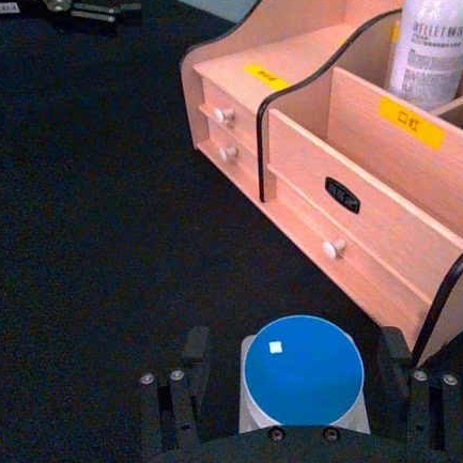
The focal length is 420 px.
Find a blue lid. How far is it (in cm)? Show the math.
Position in the image: (303, 364)
Endpoints: (245, 370), (363, 370)
Apparent span = 363 − 245 = 118 px
Physical span ≈ 5.1 cm
Depth = focal length × physical span ÷ apparent span = 420 × 5.1 ÷ 118 = 18.2 cm
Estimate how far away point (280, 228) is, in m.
0.325
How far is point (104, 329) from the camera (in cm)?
26.6
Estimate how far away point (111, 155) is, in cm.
40.3
